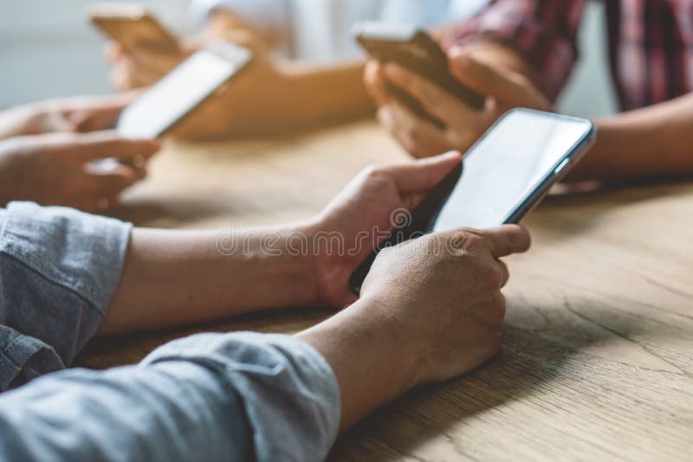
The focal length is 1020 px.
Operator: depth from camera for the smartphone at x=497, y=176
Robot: Approx. 505 mm.
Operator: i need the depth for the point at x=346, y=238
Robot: Approx. 511 mm.
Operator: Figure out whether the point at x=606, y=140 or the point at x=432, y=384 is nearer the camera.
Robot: The point at x=432, y=384.
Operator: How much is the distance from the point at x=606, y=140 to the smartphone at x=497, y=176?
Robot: Approx. 153 mm.
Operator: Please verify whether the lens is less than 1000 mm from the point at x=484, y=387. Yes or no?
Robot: Yes.
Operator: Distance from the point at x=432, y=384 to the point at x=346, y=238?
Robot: Approx. 111 mm.
